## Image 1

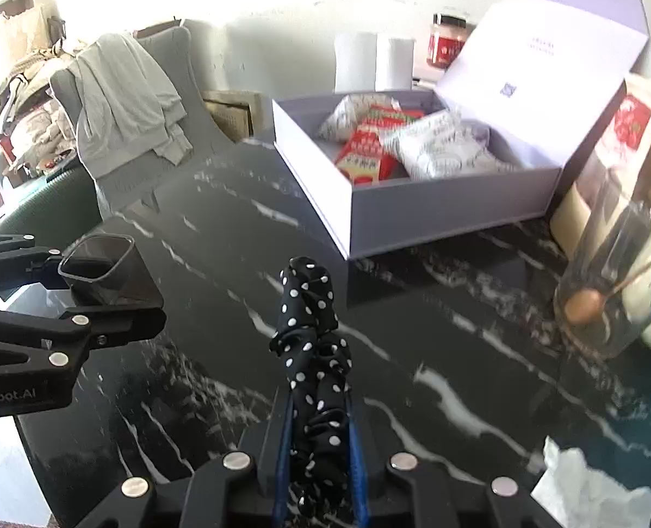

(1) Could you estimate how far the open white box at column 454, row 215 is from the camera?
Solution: 24.9 cm.
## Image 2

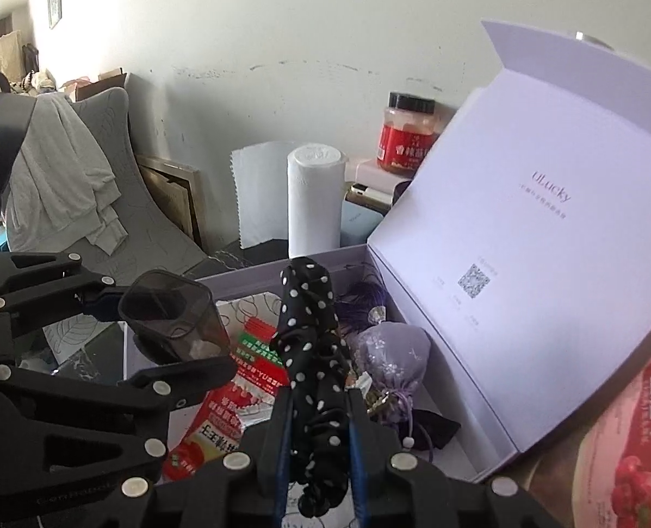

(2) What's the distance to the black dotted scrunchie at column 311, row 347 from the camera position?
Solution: 11.5 cm.
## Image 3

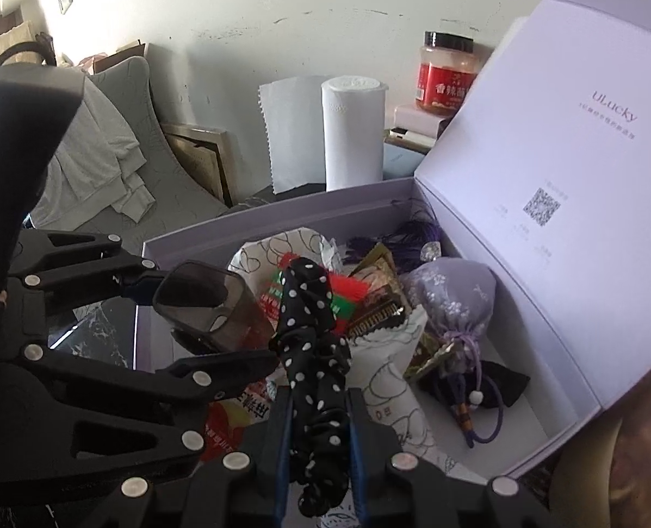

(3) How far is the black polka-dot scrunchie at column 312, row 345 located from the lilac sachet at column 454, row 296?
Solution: 10.3 cm.
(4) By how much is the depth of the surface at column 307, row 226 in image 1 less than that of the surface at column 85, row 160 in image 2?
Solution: 40.1 cm.
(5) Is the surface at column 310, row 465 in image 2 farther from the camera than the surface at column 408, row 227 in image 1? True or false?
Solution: False.
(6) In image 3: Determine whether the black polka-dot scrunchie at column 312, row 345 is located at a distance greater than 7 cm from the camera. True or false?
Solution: True.
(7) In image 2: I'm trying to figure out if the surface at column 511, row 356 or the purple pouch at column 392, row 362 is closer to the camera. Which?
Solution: The surface at column 511, row 356.
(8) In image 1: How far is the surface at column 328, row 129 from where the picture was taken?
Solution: 36.1 cm.
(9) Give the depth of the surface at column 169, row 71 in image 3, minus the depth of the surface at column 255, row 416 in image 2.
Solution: 61.4 cm.
